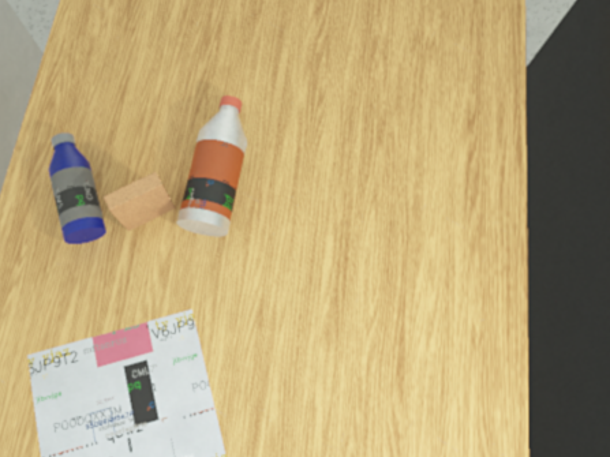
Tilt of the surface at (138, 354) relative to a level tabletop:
0°
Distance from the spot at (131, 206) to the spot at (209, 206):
94 mm
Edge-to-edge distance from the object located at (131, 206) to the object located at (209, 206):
15 mm
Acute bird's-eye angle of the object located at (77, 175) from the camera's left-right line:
71°
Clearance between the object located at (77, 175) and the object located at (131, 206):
20 mm
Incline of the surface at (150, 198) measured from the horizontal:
89°
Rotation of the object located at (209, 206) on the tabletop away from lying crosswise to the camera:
81°
